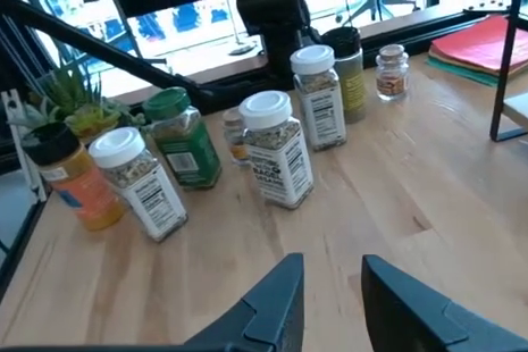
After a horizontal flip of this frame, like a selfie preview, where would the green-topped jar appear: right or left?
right
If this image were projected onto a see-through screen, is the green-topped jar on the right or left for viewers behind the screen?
right
